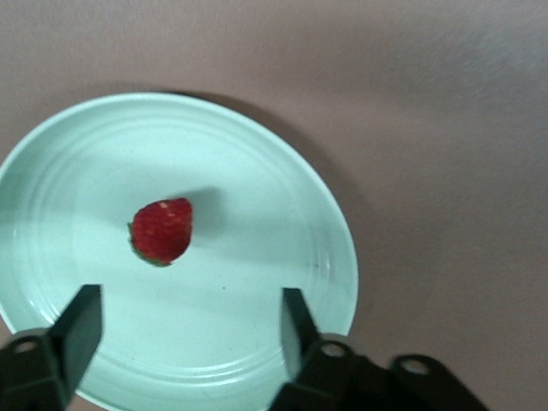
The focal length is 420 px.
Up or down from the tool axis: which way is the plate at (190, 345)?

Down

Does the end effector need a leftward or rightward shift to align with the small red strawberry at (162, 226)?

Left

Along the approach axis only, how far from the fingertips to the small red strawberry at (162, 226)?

Around 0.032 meters

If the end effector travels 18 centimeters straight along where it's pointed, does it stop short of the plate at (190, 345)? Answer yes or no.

No

